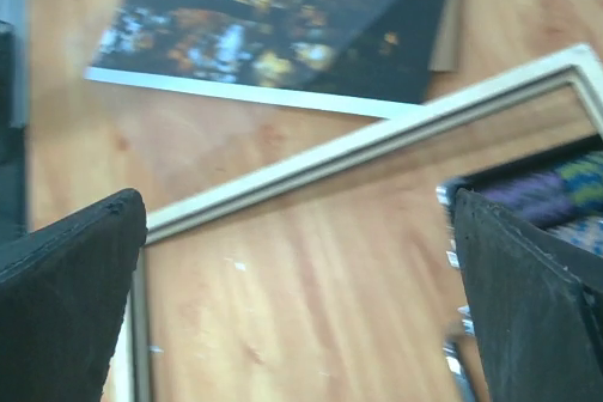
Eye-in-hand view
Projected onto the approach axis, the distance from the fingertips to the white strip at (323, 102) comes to 26 cm.
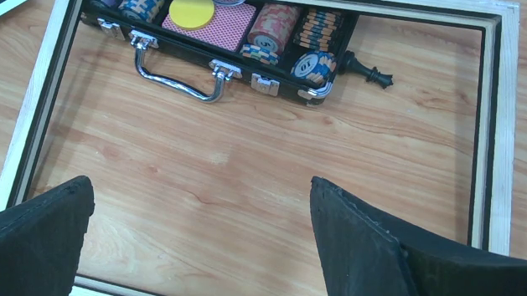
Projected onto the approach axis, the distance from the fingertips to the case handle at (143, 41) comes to 24 cm.
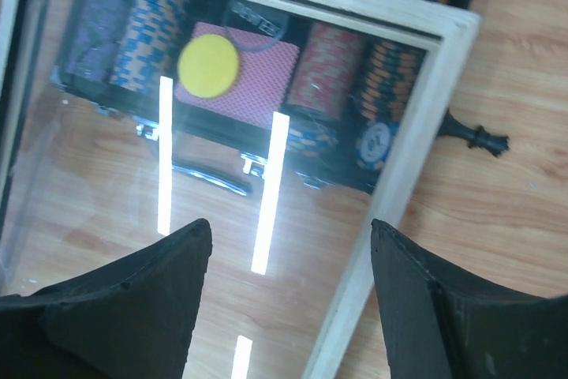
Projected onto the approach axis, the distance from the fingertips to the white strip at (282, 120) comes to 11 cm.
